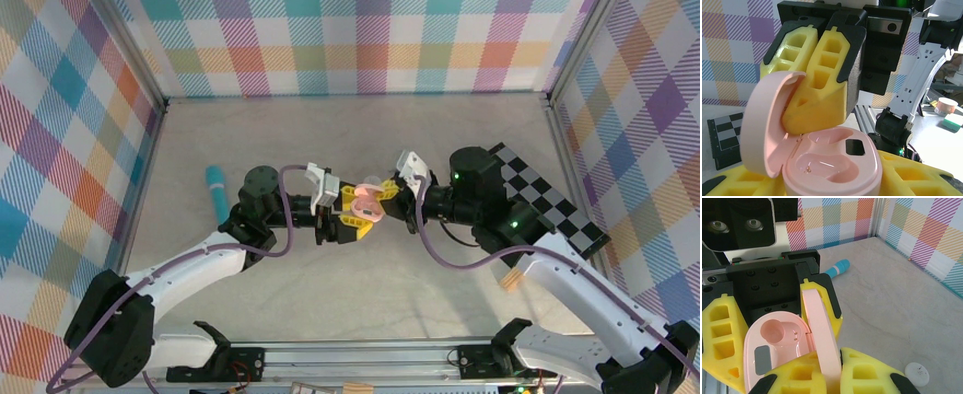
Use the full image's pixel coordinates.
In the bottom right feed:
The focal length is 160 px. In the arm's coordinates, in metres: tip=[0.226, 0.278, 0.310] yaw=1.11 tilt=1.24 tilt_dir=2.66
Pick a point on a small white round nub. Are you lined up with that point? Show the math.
Small white round nub: pixel (917, 373)
Where the gripper would land if lowered straight down: (833, 357)
Offset right in the picture ≈ 0.197 m
Offset up in the picture ≈ 0.084 m, ignoring height (the point only appears below the landing spot because of the viewpoint)
Picture right, in the arm's axes = (cos(yaw), sin(yaw)) = (cos(1.11), sin(1.11)) = (0.445, 0.896)
Picture up, in the arm's axes = (-sin(yaw), cos(yaw)) = (-0.896, 0.445)
Move = offset right * picture right + offset up * picture up = 0.197 * (0.445, 0.896) + 0.084 * (-0.896, 0.445) = (0.012, 0.214) m
Goal = tip + move = (0.226, 0.278) + (0.012, 0.214) = (0.238, 0.492) m
Length of the move = sqrt(0.012^2 + 0.214^2) = 0.214 m
Lined up (within 0.02 m)? 0.214 >= 0.02, so no
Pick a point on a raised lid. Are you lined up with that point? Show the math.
Raised lid: pixel (819, 328)
Where the gripper would land if lowered straight down: (833, 357)
Offset right in the picture ≈ -0.007 m
Offset up in the picture ≈ -0.001 m
Picture right, in the arm's axes = (cos(yaw), sin(yaw)) = (cos(1.11), sin(1.11)) = (0.445, 0.896)
Picture up, in the arm's axes = (-sin(yaw), cos(yaw)) = (-0.896, 0.445)
Move = offset right * picture right + offset up * picture up = -0.007 * (0.445, 0.896) + (-0.001) * (-0.896, 0.445) = (-0.002, -0.007) m
Goal = tip + move = (0.226, 0.278) + (-0.002, -0.007) = (0.224, 0.271) m
Length of the move = sqrt((-0.002)^2 + (-0.007)^2) = 0.007 m
Lined up (within 0.02 m)? 0.007 < 0.02, so yes
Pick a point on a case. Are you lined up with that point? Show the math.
Case: pixel (821, 340)
Where the gripper would land if lowered straight down: (833, 357)
Offset right in the picture ≈ -0.006 m
Offset up in the picture ≈ -0.006 m, ignoring height (the point only appears above the landing spot because of the viewpoint)
Picture right, in the arm's axes = (cos(yaw), sin(yaw)) = (cos(1.11), sin(1.11)) = (0.445, 0.896)
Picture up, in the arm's axes = (-sin(yaw), cos(yaw)) = (-0.896, 0.445)
Move = offset right * picture right + offset up * picture up = -0.006 * (0.445, 0.896) + (-0.006) * (-0.896, 0.445) = (0.003, -0.008) m
Goal = tip + move = (0.226, 0.278) + (0.003, -0.008) = (0.229, 0.270) m
Length of the move = sqrt(0.003^2 + (-0.008)^2) = 0.009 m
Lined up (within 0.02 m)? 0.009 < 0.02, so yes
